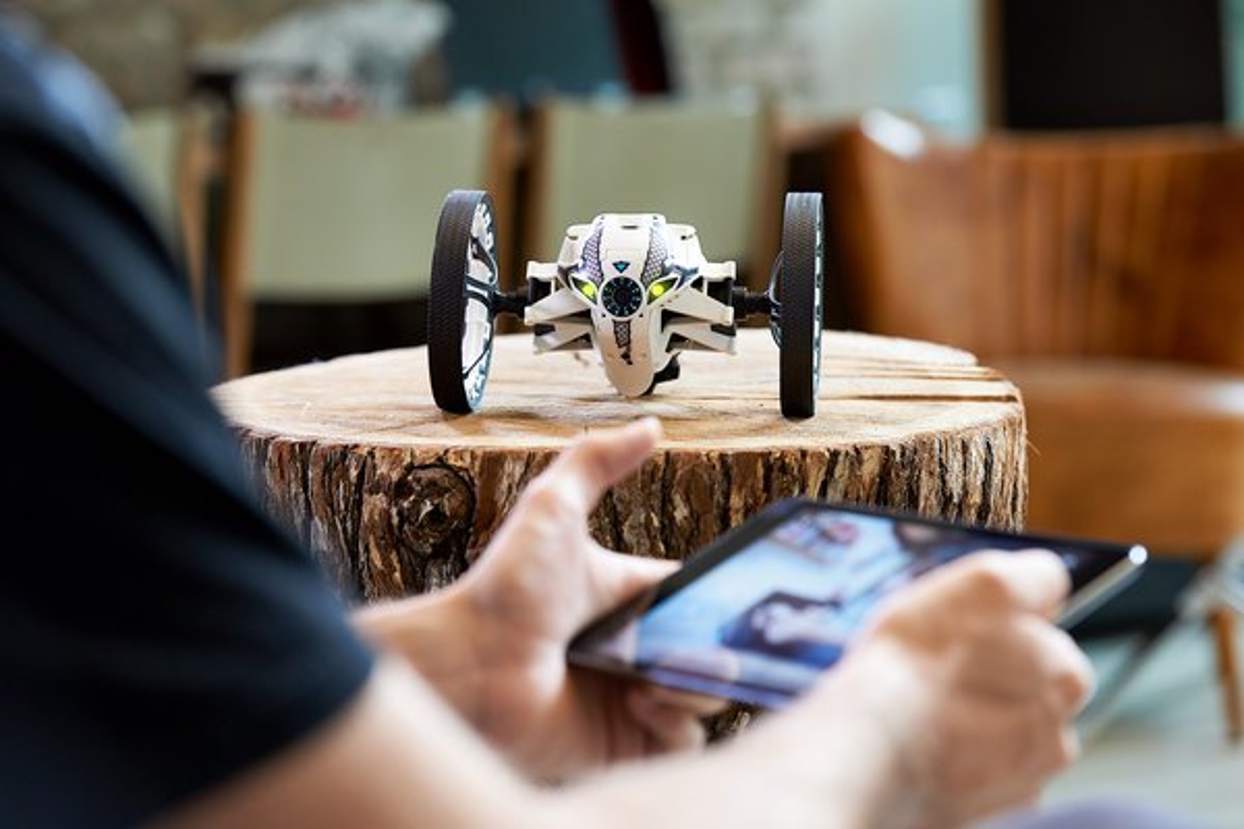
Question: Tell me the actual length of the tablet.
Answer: 0.190 meters.

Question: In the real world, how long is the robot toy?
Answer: 0.179 meters.

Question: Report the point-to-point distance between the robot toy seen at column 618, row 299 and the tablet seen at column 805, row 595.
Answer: 0.361 meters.

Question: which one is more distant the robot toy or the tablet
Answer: The robot toy.

